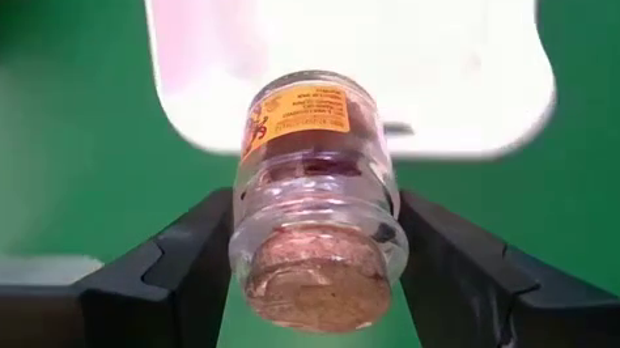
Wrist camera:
Q: Let's figure out how wide the tan lid is.
A: Best guess: 2.6 centimeters.
